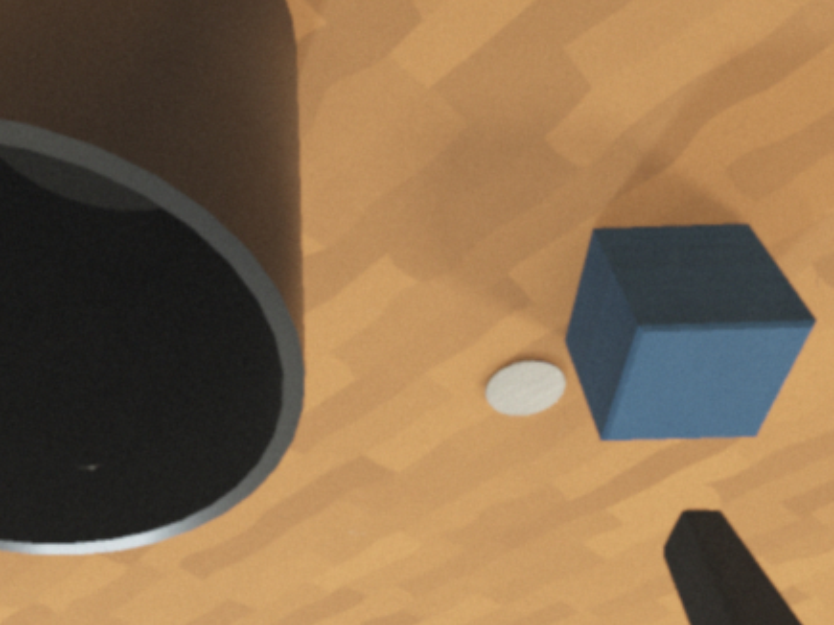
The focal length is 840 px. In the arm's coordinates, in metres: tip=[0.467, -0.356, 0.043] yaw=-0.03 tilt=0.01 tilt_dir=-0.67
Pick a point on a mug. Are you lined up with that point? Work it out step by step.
Mug: at (23, 271)
Spot straight below the gripper: (292, 125)
Offset right in the image ≈ -0.060 m
Offset up in the image ≈ -0.016 m
Image right, in the arm's axes = (cos(yaw), sin(yaw)) = (cos(-0.03), sin(-0.03)) = (1.000, -0.030)
Image up, in the arm's axes = (-sin(yaw), cos(yaw)) = (0.030, 1.000)
Move = offset right · image right + offset up · image up = -0.060 · (1.000, -0.030) + (-0.016) · (0.030, 1.000) = (-0.060, -0.014) m
New position = tip + move = (0.467, -0.356) + (-0.060, -0.014) = (0.407, -0.370) m
Length of the move = √((-0.060)² + (-0.014)²) = 0.062 m
Lined up (within 0.02 m)? 0.062 ≥ 0.02, so no
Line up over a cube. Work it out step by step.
Cube: at (683, 332)
Spot straight below the gripper: (292, 125)
Offset right in the image ≈ 0.090 m
Offset up in the image ≈ -0.031 m
Image right, in the arm's axes = (cos(yaw), sin(yaw)) = (cos(-0.03), sin(-0.03)) = (1.000, -0.030)
Image up, in the arm's axes = (-sin(yaw), cos(yaw)) = (0.030, 1.000)
Move = offset right · image right + offset up · image up = 0.090 · (1.000, -0.030) + (-0.031) · (0.030, 1.000) = (0.089, -0.034) m
New position = tip + move = (0.467, -0.356) + (0.089, -0.034) = (0.556, -0.390) m
Length of the move = √(0.089² + (-0.034)²) = 0.095 m
Lined up before moving (within 0.02 m)? 0.095 ≥ 0.02, so no
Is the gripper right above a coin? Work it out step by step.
Coin: at (524, 386)
Spot straight below the gripper: (292, 125)
Offset right in the image ≈ 0.073 m
Offset up in the image ≈ -0.089 m
Image right, in the arm's axes = (cos(yaw), sin(yaw)) = (cos(-0.03), sin(-0.03)) = (1.000, -0.030)
Image up, in the arm's axes = (-sin(yaw), cos(yaw)) = (0.030, 1.000)
Move = offset right · image right + offset up · image up = 0.073 · (1.000, -0.030) + (-0.089) · (0.030, 1.000) = (0.070, -0.091) m
New position = tip + move = (0.467, -0.356) + (0.070, -0.091) = (0.537, -0.447) m
Length of the move = √(0.070² + (-0.091)²) = 0.115 m
Lined up (within 0.02 m)? 0.115 ≥ 0.02, so no
